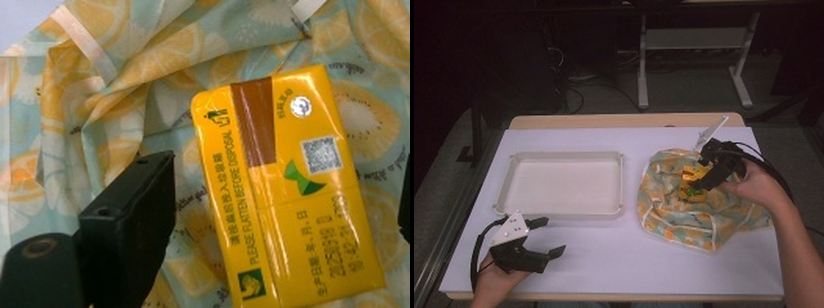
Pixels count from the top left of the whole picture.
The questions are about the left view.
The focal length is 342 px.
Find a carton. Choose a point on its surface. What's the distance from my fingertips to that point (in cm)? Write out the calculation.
Where the fingertips would meet: pixel (281, 167), depth ≈ 11.2 cm
Carton: pixel (287, 194), depth ≈ 9.1 cm
Ahead = object depth - fingertip depth = 9.1 - 11.2 = -2.1 cm
Right of the fingertips ≈ 0.0 cm
Down from the fingertips ≈ 0.6 cm
Distance = sqrt(ahead^2 + right^2 + down^2) = sqrt((-2.1)^2 + 0.0^2 + 0.6^2) = 2.2 cm
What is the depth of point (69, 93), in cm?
15.5
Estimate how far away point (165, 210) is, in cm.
8.8
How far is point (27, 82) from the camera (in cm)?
18.9
